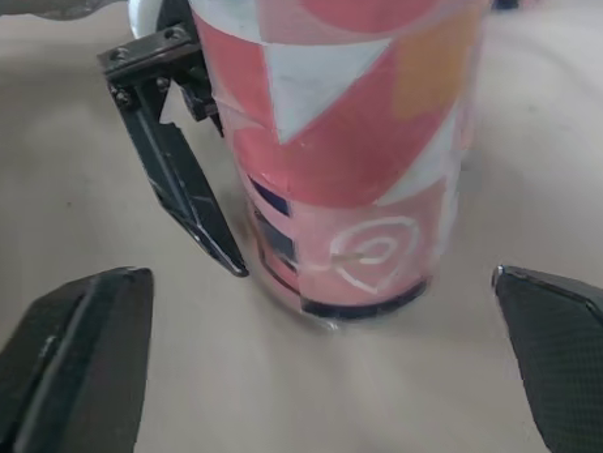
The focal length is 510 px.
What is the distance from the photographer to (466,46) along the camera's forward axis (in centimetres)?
9.8

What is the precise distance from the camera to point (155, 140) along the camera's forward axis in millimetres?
160

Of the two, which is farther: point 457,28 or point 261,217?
point 261,217

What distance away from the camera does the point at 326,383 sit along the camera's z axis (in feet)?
0.466

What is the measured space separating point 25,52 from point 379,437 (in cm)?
28.6

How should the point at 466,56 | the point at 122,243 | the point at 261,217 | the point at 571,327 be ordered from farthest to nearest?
the point at 122,243, the point at 261,217, the point at 466,56, the point at 571,327

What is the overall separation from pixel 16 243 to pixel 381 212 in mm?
142

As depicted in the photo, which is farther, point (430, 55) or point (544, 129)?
point (544, 129)

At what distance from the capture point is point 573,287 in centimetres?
8.3

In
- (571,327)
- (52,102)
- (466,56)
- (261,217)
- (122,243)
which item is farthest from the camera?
(52,102)

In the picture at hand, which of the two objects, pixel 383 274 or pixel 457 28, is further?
pixel 383 274

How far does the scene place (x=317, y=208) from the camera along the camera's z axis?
12.1cm

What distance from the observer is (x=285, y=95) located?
0.100m

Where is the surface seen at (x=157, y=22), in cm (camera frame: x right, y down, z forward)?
(-5.3, -7.5, 18.7)

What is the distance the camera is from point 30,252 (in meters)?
0.183

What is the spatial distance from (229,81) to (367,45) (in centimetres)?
3.1

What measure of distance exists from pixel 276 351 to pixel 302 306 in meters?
0.016

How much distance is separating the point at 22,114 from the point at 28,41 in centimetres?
7.9

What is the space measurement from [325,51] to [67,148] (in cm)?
17.4

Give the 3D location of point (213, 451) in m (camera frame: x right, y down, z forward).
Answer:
(-0.023, 0.058, 0.130)

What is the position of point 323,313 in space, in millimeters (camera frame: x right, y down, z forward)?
(6, 26, 153)

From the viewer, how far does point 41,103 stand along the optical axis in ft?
0.829

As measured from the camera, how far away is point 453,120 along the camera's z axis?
111 mm
